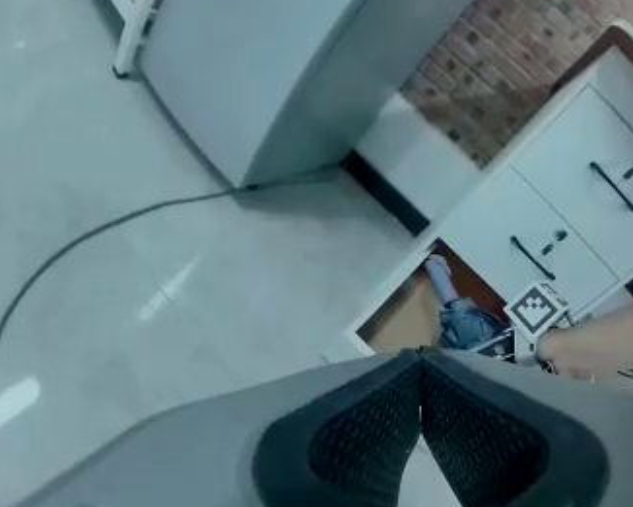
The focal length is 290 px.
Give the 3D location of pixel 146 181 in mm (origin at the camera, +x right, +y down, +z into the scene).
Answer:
(-353, -134, 589)

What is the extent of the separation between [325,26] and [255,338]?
53.6cm

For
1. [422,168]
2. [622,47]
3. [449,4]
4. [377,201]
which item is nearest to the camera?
[622,47]

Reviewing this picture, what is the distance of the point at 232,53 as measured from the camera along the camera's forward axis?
0.523 metres

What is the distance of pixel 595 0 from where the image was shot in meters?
0.416

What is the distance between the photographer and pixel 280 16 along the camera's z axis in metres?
0.440

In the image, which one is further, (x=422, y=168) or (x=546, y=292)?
(x=422, y=168)

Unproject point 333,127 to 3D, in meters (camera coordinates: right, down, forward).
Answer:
(0.032, -0.334, 0.742)

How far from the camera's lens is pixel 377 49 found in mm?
546

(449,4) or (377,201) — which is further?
(377,201)

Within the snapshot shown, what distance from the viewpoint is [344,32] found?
0.427m

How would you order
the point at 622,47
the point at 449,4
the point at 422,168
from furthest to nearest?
1. the point at 422,168
2. the point at 449,4
3. the point at 622,47

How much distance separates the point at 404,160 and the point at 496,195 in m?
0.580

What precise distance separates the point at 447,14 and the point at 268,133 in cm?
61.4

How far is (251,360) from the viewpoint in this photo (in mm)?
489

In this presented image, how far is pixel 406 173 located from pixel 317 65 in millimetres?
589

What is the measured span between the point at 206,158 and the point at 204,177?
0.231 feet

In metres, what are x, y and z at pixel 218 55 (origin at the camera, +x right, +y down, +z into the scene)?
(-0.227, -0.395, 0.542)

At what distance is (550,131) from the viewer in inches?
12.89

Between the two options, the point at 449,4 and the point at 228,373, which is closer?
the point at 228,373

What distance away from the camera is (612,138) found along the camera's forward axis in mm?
273

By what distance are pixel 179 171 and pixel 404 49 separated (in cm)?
63.1

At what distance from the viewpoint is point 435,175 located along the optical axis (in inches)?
36.02
